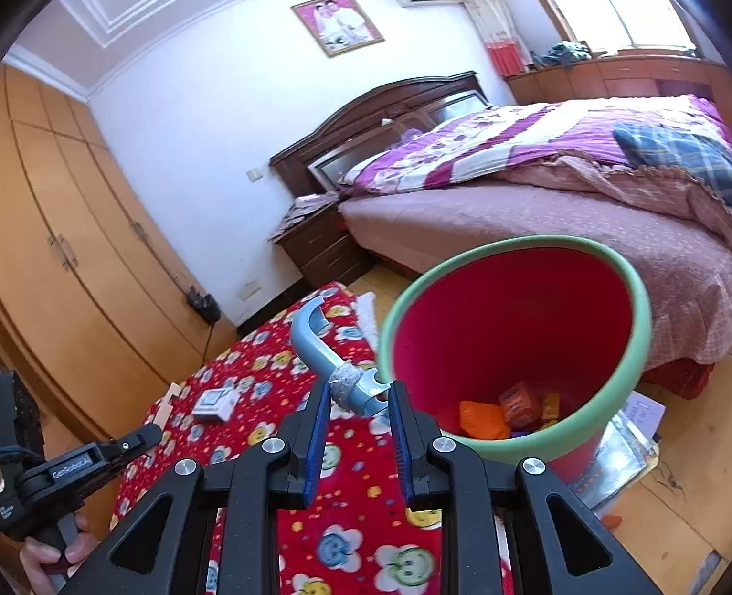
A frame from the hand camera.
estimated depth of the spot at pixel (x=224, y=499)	2.4 in
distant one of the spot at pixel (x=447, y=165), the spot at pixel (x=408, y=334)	The spot at pixel (x=447, y=165)
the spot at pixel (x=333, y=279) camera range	74.3 in
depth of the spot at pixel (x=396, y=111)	79.4 in
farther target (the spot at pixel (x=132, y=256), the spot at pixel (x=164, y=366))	The spot at pixel (x=132, y=256)
